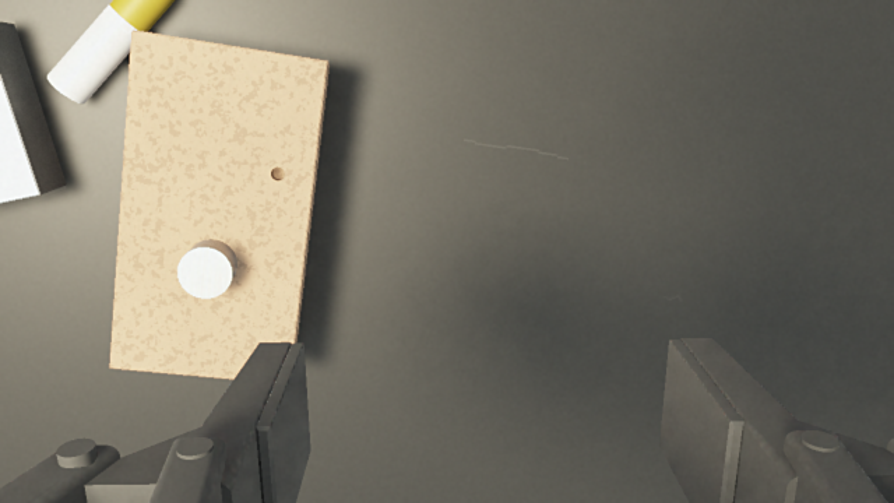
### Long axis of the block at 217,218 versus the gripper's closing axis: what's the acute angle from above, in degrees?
81

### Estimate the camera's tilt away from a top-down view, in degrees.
15

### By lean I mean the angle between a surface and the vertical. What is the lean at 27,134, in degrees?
1

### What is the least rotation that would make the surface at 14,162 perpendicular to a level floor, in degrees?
90

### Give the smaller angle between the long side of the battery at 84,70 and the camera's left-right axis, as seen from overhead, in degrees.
46

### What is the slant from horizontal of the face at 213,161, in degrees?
0

